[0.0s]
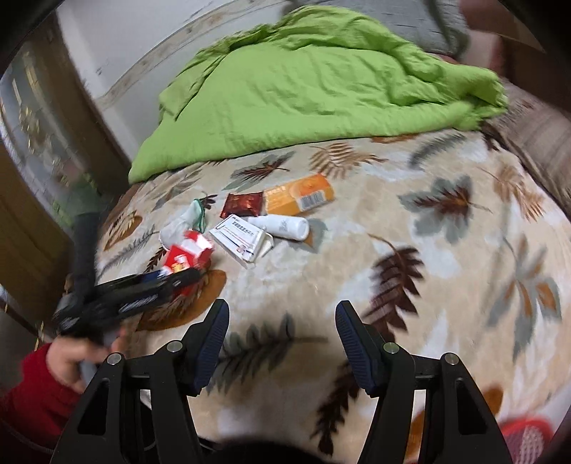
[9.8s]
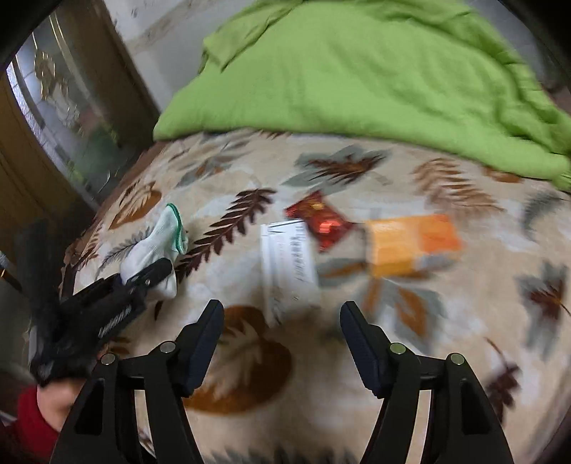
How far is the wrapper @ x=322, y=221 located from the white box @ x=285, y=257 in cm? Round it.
5 centimetres

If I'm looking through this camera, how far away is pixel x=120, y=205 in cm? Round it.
44 centimetres

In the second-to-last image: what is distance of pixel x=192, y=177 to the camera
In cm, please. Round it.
55 centimetres

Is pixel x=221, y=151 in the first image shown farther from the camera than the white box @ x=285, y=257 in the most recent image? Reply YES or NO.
YES

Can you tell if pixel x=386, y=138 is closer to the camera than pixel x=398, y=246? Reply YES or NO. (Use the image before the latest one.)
NO

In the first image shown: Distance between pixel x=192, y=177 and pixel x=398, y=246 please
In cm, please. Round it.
53 centimetres

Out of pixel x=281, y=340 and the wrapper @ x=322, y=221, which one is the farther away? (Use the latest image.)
The wrapper @ x=322, y=221

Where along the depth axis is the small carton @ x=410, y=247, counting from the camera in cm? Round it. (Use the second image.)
18 centimetres

